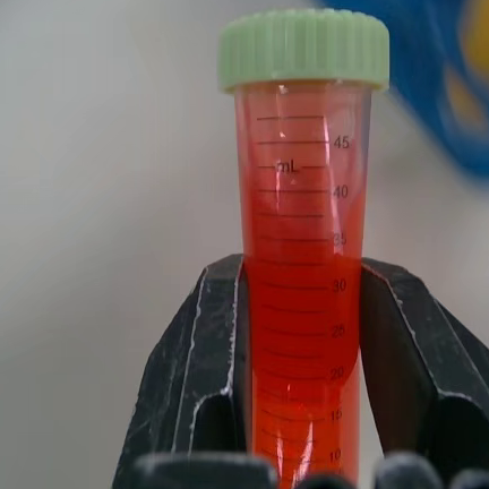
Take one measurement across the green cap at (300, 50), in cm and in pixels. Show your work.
True size: about 3.2 cm
Edge pixels: (218, 51), (388, 49)
Size in the image = sqrt((388 - 218)^2 + (51 - 49)^2) = 170 px
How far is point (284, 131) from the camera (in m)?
0.081
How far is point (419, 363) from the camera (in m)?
0.062
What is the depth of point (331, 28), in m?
0.075
